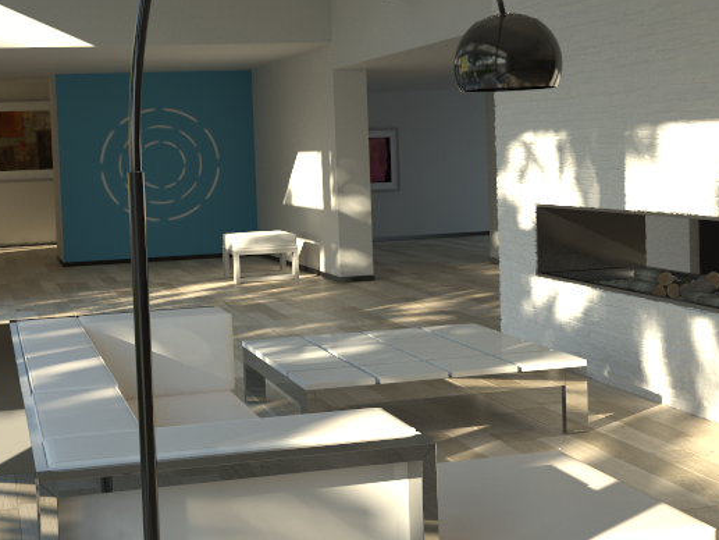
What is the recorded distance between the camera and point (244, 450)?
245cm

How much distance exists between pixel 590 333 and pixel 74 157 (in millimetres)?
8816

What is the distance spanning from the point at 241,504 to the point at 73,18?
28.5ft

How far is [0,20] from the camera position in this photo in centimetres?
1026

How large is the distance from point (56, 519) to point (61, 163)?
39.5 feet

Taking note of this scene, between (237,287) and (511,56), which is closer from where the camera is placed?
(511,56)

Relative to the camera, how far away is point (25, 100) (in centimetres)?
1733

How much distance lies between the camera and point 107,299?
418 inches

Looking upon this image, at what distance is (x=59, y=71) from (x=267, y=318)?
559 cm

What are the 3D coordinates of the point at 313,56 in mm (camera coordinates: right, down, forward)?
(-442, -2051, 11759)

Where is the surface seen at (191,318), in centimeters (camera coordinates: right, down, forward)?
(-60, 17, 440)

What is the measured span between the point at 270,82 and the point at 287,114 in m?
0.80

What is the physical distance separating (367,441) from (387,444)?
0.16 feet

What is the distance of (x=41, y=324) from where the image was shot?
169 inches

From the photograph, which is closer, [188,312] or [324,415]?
[324,415]

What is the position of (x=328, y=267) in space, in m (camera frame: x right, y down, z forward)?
(-0.29, -0.02, 11.71)

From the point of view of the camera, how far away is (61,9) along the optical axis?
1040 centimetres

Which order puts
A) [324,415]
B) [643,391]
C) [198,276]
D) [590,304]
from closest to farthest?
[324,415], [643,391], [590,304], [198,276]

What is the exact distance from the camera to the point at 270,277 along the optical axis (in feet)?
38.3

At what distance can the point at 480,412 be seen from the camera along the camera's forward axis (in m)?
5.72

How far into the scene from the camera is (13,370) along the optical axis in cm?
344

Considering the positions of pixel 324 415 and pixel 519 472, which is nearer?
pixel 324 415

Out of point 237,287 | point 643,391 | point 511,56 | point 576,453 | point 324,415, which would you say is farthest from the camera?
point 237,287
